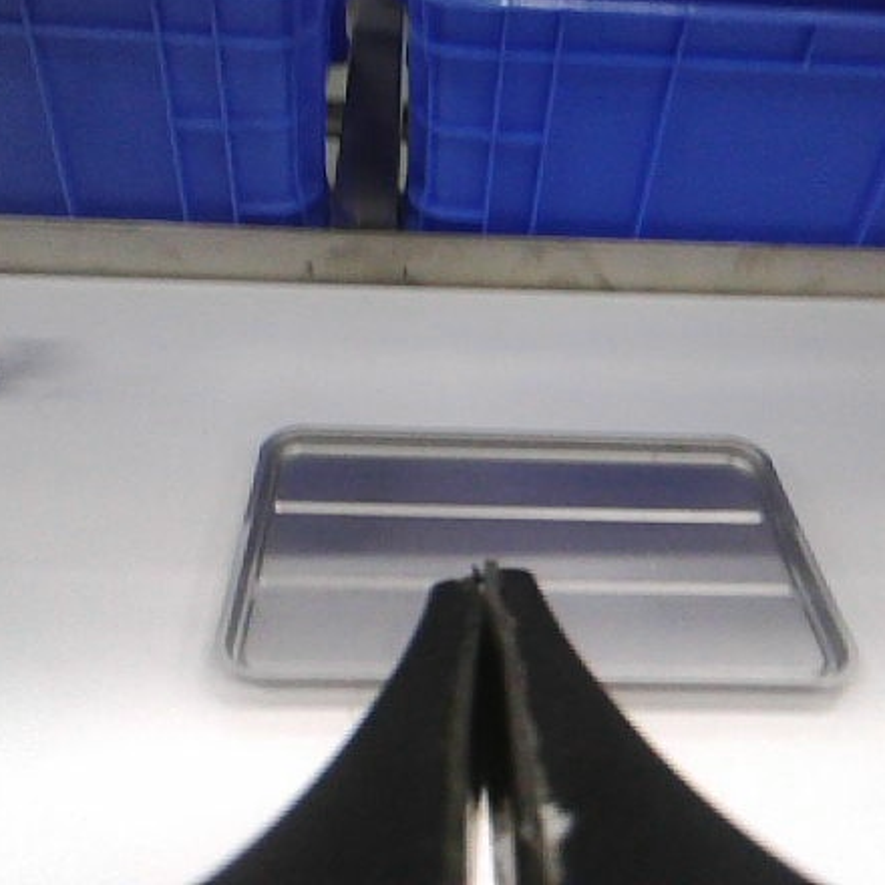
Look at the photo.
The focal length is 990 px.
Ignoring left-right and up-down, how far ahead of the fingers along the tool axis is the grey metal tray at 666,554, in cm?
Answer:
27.3
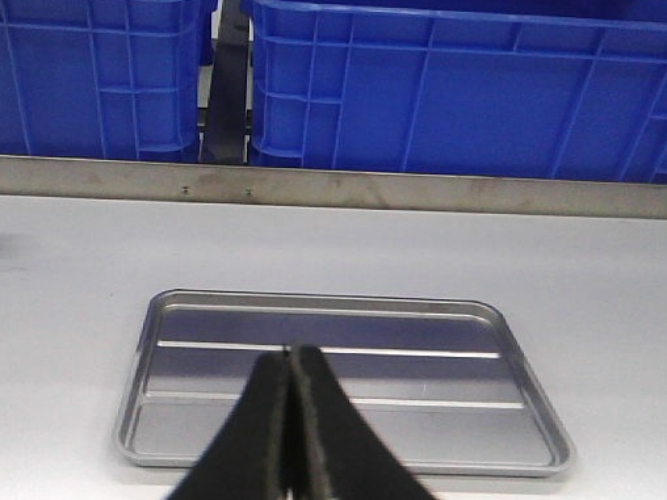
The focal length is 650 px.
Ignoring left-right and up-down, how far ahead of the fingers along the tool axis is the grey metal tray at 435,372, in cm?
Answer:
24.2
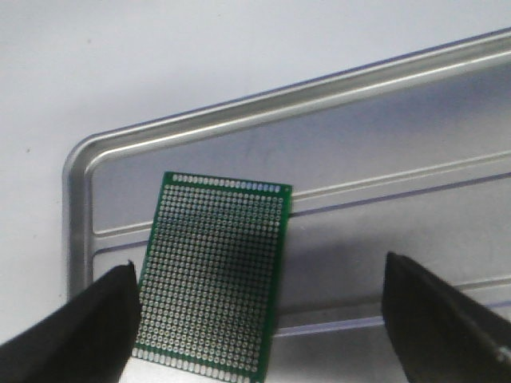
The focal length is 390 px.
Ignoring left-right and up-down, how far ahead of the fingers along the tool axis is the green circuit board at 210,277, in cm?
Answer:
4.4
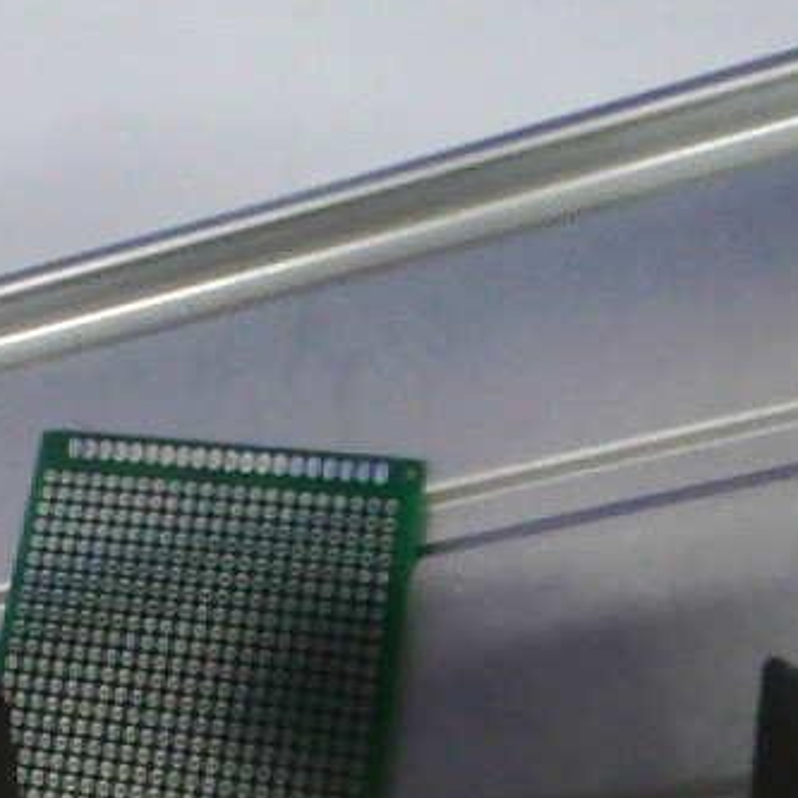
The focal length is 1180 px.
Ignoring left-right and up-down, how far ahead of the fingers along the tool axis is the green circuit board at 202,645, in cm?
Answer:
5.1
